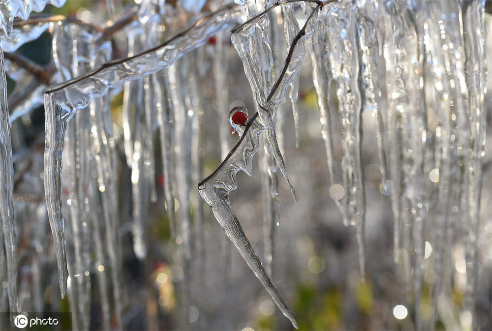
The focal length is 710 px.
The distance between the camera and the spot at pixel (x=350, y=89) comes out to 40 centimetres.
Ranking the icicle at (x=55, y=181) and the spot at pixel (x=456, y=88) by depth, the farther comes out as the spot at pixel (x=456, y=88).
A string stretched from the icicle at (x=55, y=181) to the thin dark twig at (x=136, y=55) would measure 8 centimetres.
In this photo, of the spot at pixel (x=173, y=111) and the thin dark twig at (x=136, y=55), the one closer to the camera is the thin dark twig at (x=136, y=55).
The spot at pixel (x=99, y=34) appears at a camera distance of 47 centimetres.
